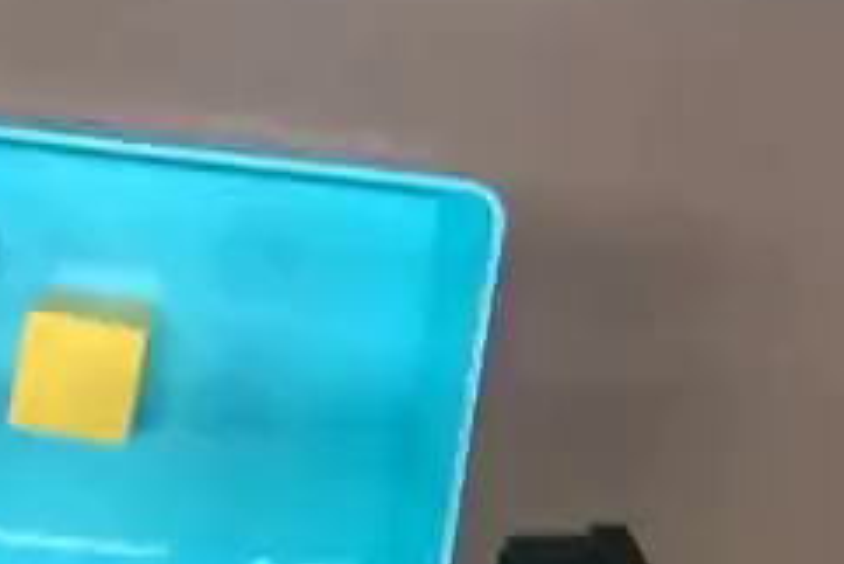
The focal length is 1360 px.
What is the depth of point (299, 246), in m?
0.593
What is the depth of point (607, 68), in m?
0.589
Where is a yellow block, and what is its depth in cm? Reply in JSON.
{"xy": [85, 345], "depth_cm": 54.8}
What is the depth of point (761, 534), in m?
0.617
